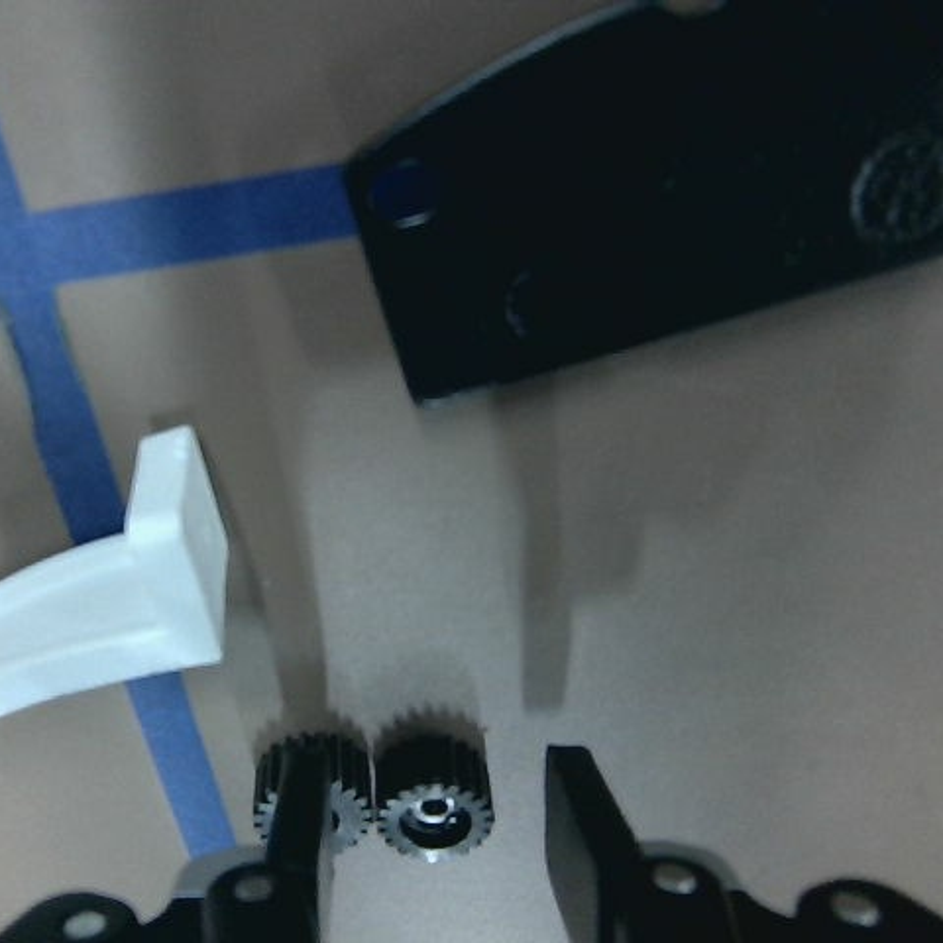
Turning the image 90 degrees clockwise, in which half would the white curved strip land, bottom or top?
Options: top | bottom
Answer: top
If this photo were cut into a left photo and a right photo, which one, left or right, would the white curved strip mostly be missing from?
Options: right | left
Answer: right
